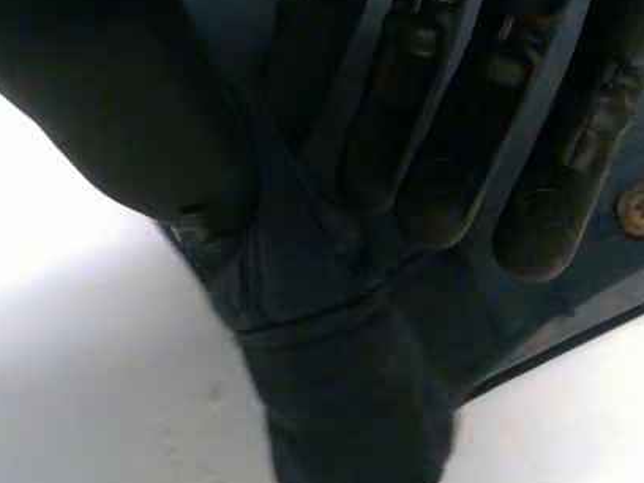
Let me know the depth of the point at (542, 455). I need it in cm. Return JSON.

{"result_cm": 18.0}

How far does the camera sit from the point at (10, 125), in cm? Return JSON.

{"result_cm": 16.6}

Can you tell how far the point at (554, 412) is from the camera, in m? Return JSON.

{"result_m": 0.185}

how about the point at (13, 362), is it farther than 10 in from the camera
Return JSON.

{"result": false}

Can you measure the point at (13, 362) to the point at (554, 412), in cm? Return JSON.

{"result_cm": 15.1}

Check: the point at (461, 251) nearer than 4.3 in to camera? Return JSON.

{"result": false}

